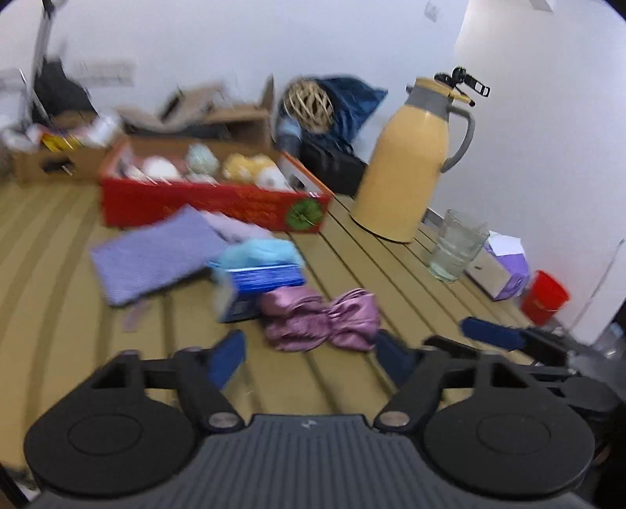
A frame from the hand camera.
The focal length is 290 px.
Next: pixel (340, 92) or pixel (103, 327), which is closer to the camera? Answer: That's pixel (103, 327).
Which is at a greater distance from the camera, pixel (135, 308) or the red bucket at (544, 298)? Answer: Farther: the red bucket at (544, 298)
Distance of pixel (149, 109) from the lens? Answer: Depth: 837 millimeters.
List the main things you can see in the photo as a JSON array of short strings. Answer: ["yellow jug", "clear glass", "red cup-shaped container", "purple and white box", "shiny mauve bow", "folded lavender cloth", "blue and white packet", "light blue item on top of the packet", "red box with assorted items inside", "cardboard boxes", "woven ball", "dark blue bag-like item", "slatted wooden table", "black gripper"]
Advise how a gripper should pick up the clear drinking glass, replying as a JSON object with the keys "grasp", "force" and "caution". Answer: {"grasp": "close the fingers around the sides of the body, below the rim", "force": "gentle but firm enough not to slip", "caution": "it may break if squeezed hard or knocked over, so lift it slowly and keep it upright"}
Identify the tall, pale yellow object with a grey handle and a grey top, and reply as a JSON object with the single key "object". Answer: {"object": "jug or thermal carafe"}
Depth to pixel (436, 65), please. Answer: It's roughly 1141 millimeters from the lens.
